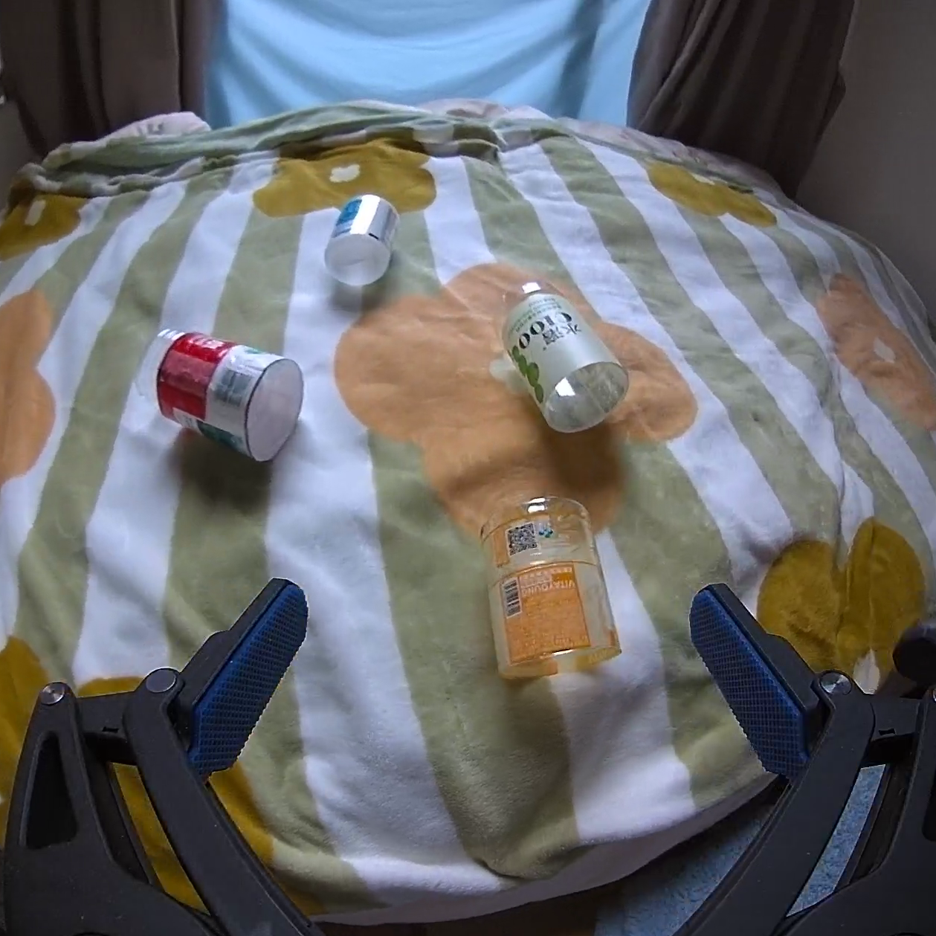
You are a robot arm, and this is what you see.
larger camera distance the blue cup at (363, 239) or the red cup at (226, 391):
blue cup
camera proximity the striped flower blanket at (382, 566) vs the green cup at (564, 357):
striped flower blanket
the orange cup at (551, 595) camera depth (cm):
19.7
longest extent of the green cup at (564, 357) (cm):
10.4
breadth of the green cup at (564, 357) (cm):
6.0
